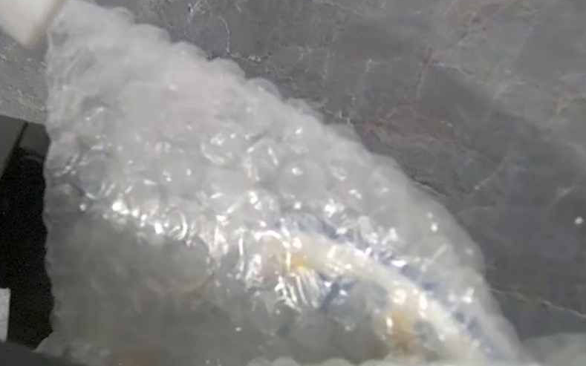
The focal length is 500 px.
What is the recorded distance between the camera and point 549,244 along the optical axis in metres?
0.140

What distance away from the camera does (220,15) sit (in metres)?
0.242

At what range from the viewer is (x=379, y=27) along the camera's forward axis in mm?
198

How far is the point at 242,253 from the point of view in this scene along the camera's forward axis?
0.118 m

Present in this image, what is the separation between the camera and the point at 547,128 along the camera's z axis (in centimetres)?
15.4

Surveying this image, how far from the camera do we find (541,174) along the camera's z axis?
14.9 centimetres

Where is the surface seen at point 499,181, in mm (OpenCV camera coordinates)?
(61, 0, 154)

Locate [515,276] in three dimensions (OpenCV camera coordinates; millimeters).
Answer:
(62, 25, 141)

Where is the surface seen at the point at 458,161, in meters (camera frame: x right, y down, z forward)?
(0.052, -0.006, 0.162)

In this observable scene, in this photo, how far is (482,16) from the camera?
7.07 inches

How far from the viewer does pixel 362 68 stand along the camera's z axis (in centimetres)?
19.3

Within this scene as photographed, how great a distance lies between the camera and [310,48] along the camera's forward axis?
209 millimetres
